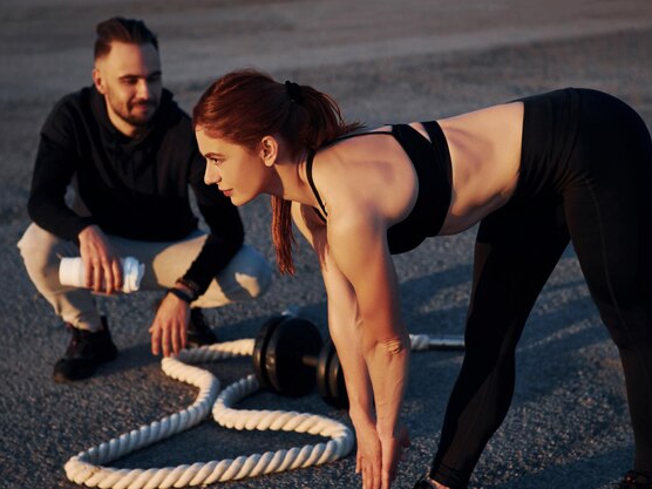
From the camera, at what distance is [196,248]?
5.26 meters

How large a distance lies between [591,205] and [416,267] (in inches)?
116

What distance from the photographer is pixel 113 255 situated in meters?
4.70

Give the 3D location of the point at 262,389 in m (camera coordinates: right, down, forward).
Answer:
(-0.27, 0.62, 4.86)

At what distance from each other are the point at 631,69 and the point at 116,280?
7347 millimetres

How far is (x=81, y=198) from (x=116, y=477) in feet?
5.27

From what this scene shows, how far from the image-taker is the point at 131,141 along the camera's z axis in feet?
16.6

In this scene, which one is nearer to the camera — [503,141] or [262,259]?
[503,141]

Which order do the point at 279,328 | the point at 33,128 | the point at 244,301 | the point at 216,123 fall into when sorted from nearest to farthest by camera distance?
the point at 216,123, the point at 279,328, the point at 244,301, the point at 33,128

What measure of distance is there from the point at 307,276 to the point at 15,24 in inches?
421

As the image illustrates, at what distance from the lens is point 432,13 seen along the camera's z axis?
14.9 m

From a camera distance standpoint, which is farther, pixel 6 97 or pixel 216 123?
pixel 6 97

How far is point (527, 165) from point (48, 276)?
100 inches

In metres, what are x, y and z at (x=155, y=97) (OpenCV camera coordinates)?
(-0.75, -0.64, 5.01)

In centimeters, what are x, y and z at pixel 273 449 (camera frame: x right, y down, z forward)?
(-20, 78, 437)

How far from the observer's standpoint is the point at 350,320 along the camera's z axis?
3.54m

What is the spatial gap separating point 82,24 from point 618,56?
7.24m

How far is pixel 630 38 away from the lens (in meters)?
12.3

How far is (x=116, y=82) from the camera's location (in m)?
4.97

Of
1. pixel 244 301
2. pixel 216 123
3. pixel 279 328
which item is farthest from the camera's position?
pixel 244 301

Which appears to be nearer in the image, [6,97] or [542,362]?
[542,362]

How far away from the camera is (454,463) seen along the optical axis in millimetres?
3671

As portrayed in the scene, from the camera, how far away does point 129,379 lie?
5.03 metres
